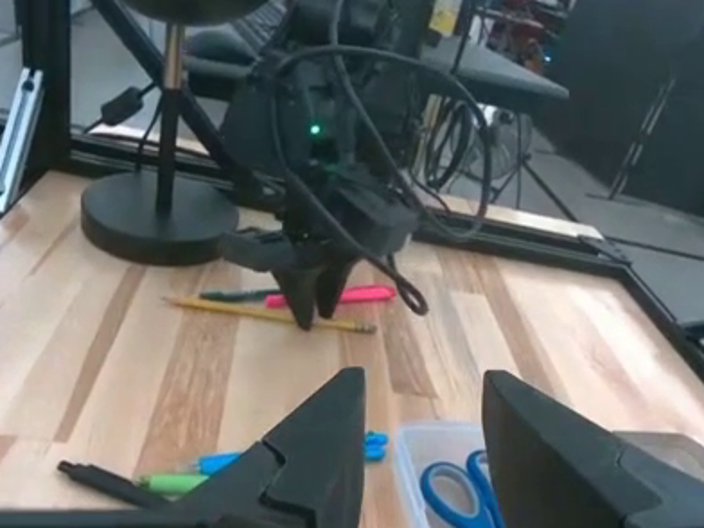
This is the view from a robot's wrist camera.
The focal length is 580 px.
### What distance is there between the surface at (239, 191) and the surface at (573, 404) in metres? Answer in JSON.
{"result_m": 0.433}

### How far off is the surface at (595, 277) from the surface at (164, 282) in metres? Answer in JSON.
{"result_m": 0.554}

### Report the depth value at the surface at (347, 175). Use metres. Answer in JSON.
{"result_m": 0.443}

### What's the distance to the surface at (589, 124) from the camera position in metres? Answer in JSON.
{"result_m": 4.198}

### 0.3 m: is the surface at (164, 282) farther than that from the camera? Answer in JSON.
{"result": true}

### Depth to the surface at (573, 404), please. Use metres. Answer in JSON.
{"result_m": 0.518}

